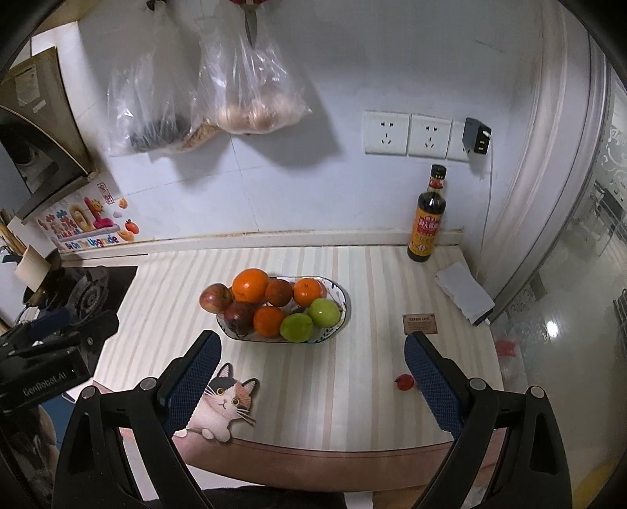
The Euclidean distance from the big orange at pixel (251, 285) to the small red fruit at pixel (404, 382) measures 0.343m.
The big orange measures 0.072m across.
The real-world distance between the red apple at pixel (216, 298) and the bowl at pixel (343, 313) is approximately 0.251m.
